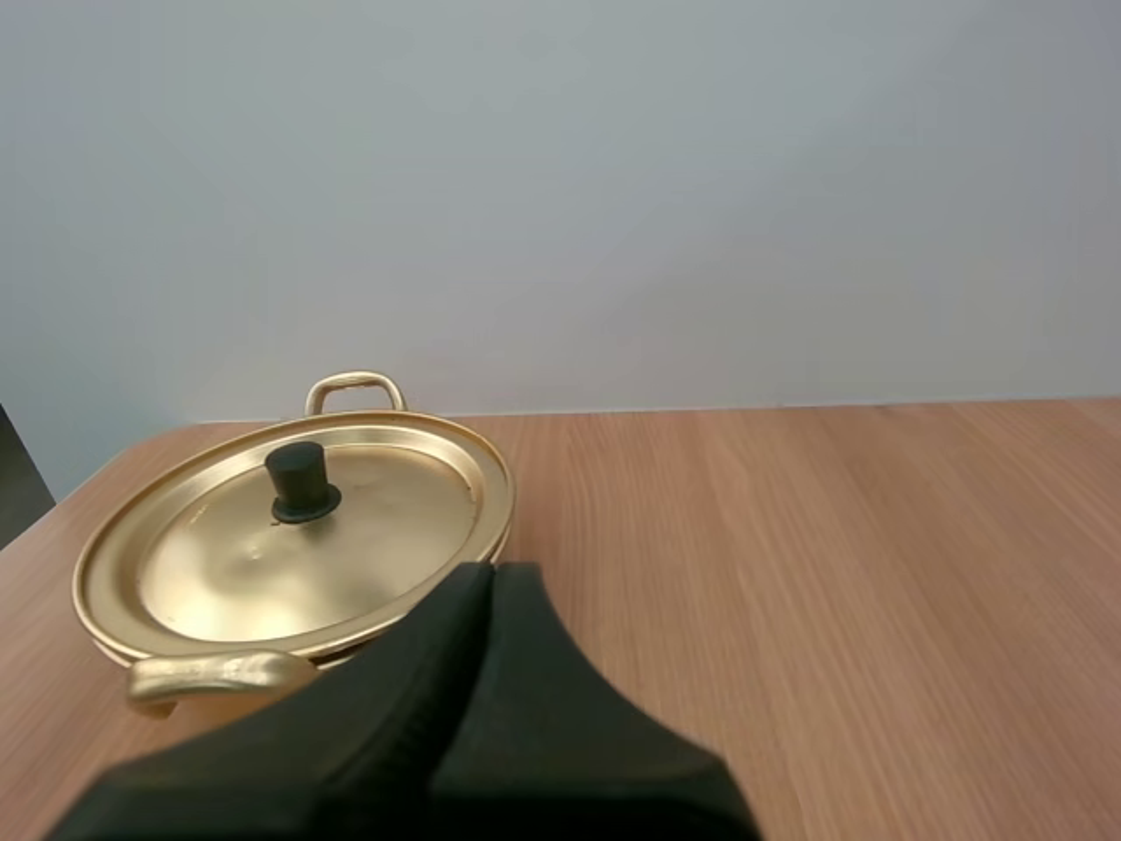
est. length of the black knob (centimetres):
3.1
